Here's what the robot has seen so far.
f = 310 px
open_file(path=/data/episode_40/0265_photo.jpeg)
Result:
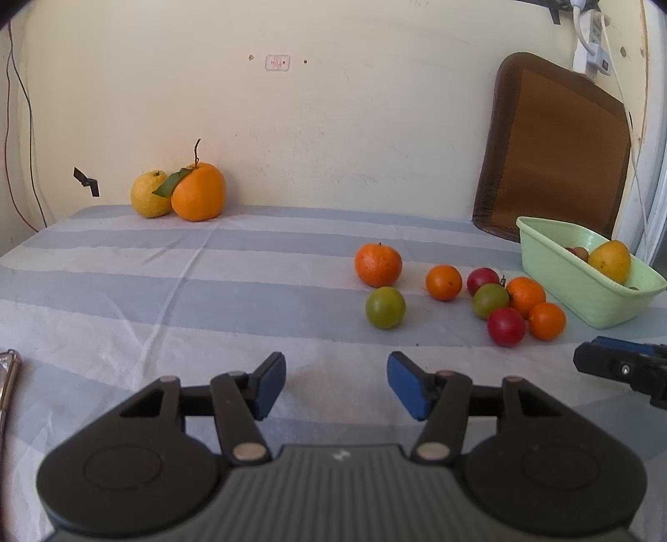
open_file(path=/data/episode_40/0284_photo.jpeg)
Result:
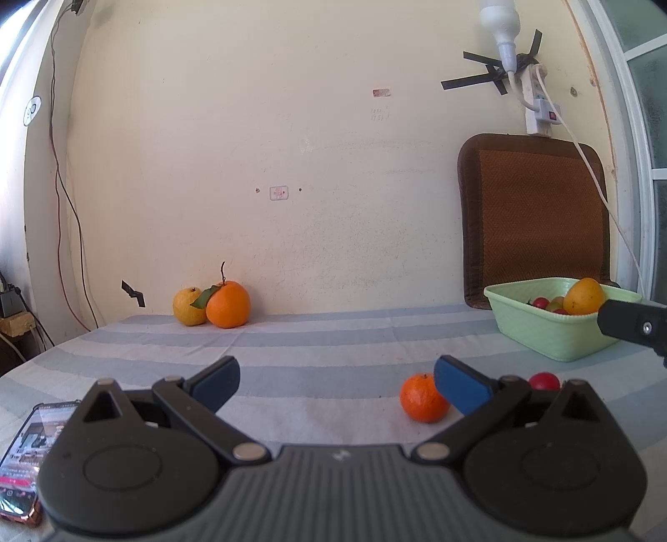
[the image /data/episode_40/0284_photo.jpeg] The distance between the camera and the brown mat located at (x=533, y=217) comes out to 0.495 metres.
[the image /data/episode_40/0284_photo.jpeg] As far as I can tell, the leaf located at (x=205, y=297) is 0.479 metres from the camera.
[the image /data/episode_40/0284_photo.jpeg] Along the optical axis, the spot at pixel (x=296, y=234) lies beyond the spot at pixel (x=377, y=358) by 0.214 metres.
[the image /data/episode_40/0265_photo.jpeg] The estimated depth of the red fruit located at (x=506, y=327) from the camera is 0.190 metres.
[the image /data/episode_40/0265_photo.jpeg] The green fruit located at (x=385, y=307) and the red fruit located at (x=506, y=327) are 0.086 metres apart.
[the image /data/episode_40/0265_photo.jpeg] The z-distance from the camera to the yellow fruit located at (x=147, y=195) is 0.349 metres.
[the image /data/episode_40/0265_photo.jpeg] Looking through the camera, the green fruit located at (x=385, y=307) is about 0.203 metres away.
